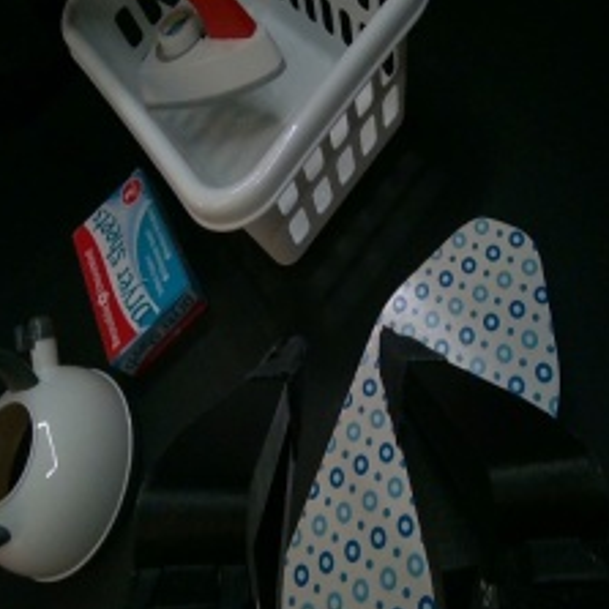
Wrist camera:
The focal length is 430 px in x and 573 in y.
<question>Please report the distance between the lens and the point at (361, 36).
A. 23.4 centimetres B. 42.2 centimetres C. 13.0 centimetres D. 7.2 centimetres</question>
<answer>A</answer>
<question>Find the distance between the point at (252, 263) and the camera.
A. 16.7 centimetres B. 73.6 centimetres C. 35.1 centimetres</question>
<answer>C</answer>
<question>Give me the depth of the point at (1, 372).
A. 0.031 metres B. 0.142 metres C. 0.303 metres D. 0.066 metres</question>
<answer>C</answer>
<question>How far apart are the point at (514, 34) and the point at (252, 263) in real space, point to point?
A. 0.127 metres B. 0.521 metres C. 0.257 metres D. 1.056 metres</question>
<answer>C</answer>
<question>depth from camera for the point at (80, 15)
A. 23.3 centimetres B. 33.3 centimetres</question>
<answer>B</answer>
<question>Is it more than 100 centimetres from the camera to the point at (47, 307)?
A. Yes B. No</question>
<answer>B</answer>
